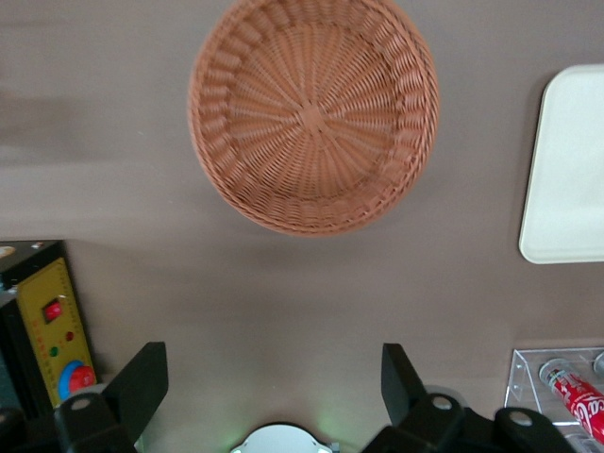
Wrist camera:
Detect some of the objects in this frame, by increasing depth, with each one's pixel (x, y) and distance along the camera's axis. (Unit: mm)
- round wicker basket: [308, 117], 471 mm
- black and yellow box: [45, 357], 490 mm
- white plastic tray: [563, 220], 523 mm
- red soda can: [585, 402], 526 mm
- clear plastic container: [526, 390], 627 mm

